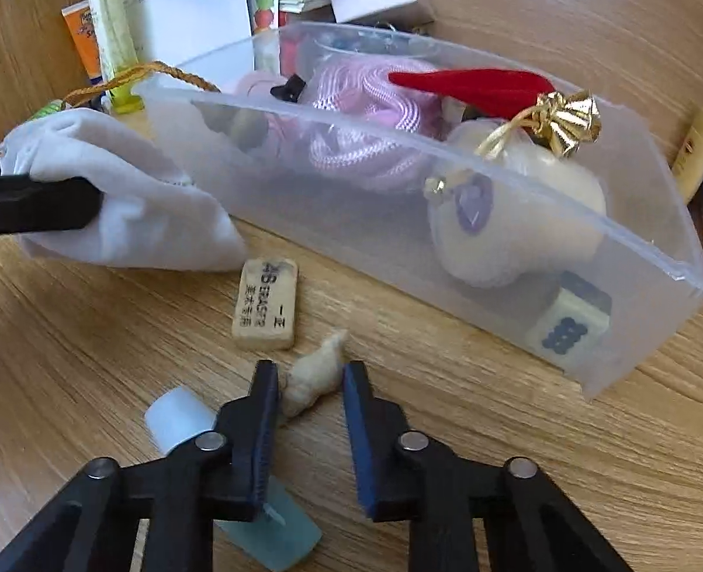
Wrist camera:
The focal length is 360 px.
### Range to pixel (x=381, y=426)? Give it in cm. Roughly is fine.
9 centimetres

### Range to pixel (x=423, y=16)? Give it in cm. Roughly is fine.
25 centimetres

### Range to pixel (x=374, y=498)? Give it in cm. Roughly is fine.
7 centimetres

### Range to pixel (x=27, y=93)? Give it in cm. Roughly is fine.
22 centimetres

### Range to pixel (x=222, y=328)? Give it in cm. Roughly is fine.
14 centimetres

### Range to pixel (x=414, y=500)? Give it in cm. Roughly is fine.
7 centimetres

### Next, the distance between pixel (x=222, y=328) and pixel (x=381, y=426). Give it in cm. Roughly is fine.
8 centimetres

